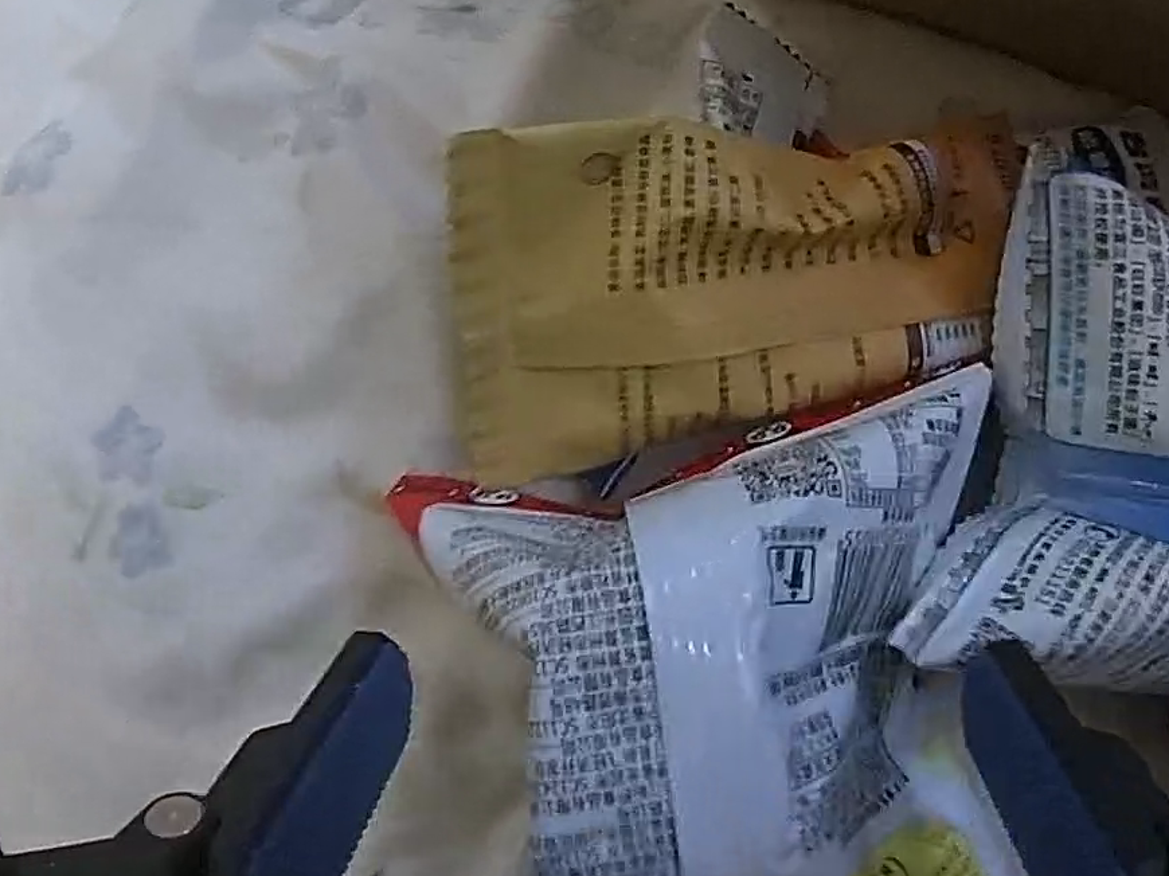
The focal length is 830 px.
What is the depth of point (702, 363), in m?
0.125
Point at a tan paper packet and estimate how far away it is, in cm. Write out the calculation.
Position in the image: (652, 278)
Edge pixels: (727, 135), (748, 419)
Apparent span = sqrt((748 - 727)^2 + (419 - 135)^2) = 285 px
True span: about 4.4 cm
Depth = focal length * true span / apparent span = 830 * 4.4 / 285 = 12.8 cm
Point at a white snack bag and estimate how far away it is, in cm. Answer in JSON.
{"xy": [742, 782], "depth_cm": 9.7}
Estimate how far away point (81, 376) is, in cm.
13.4
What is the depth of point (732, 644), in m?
0.100
